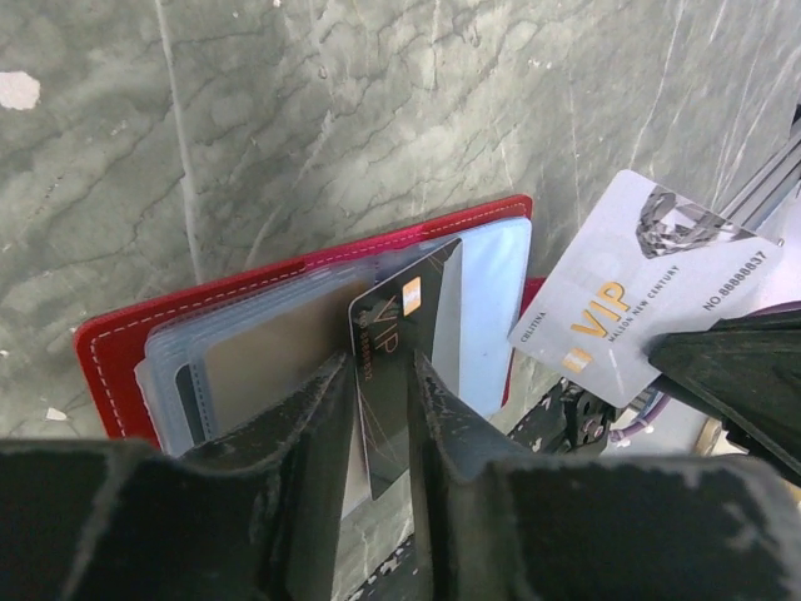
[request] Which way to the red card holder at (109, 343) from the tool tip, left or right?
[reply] Left.
